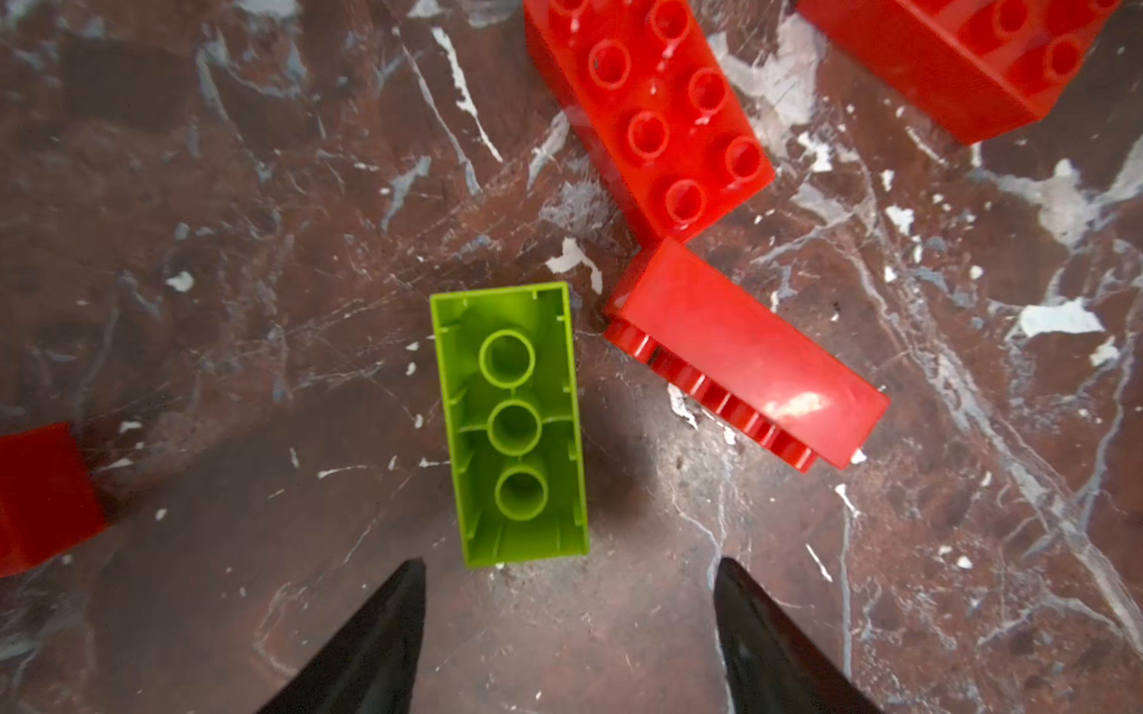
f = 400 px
the lime green lego distance from lens:
0.10 m.
the lime green lego aperture needed:
0.03 m.
